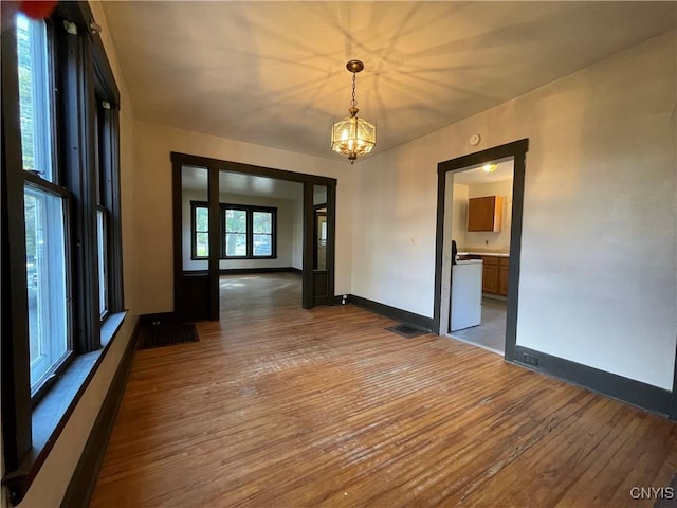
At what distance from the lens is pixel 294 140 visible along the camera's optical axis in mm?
4176

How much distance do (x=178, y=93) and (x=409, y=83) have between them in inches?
91.8

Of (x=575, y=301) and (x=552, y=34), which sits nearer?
(x=552, y=34)

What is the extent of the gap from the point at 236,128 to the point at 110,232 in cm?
217

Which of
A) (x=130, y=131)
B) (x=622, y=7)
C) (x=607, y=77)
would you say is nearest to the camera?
(x=622, y=7)

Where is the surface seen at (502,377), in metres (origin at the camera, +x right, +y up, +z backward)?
(1.50, -1.13, -2.58)

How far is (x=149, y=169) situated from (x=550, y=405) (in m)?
4.94

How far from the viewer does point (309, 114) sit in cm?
333

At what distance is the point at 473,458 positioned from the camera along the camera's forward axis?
1606 millimetres

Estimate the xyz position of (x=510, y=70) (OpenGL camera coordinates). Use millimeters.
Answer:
(1479, 1579, -2432)

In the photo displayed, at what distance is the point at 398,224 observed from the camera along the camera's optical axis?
14.5 ft

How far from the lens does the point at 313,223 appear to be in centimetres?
516

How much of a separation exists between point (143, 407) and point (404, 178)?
3992 millimetres

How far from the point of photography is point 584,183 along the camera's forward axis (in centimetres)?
241

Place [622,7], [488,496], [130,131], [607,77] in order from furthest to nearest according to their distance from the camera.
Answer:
[130,131] → [607,77] → [622,7] → [488,496]

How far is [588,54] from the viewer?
2.22m

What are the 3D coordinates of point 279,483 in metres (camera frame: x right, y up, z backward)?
(-0.30, -1.16, -1.43)

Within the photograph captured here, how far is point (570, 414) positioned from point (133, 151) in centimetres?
511

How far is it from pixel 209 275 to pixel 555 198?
425cm

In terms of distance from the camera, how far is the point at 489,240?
6684 millimetres

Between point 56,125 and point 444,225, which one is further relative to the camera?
point 444,225

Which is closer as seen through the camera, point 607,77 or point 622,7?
point 622,7

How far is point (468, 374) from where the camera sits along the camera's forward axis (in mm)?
2637
